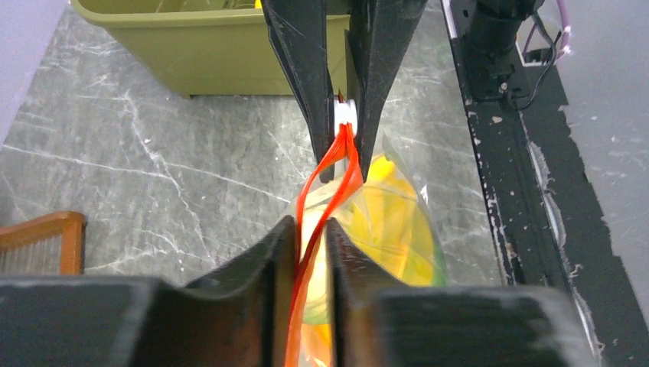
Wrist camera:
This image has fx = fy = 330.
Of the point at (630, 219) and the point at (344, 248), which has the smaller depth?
The point at (344, 248)

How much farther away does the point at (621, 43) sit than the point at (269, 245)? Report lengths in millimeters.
About 329 mm

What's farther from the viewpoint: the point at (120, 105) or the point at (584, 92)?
The point at (120, 105)

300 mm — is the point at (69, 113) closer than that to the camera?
No

